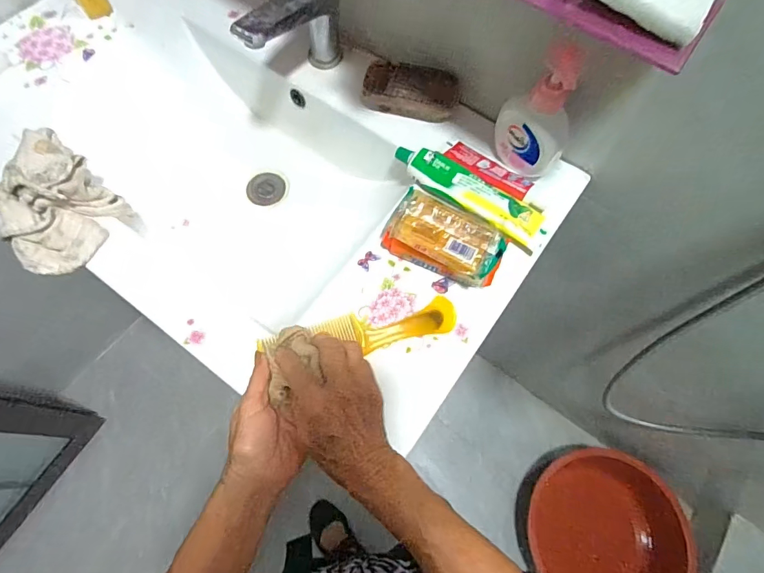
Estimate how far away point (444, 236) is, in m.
0.434
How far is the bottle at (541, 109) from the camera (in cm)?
46.8
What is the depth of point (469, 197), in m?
0.504
